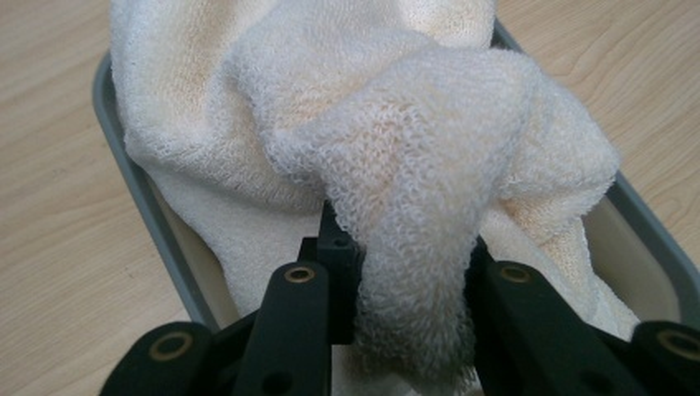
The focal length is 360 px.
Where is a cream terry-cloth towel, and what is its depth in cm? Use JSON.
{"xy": [299, 103], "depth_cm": 9.5}
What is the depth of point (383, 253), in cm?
7.8
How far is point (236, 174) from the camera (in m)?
0.117
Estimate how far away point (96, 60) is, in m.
0.277
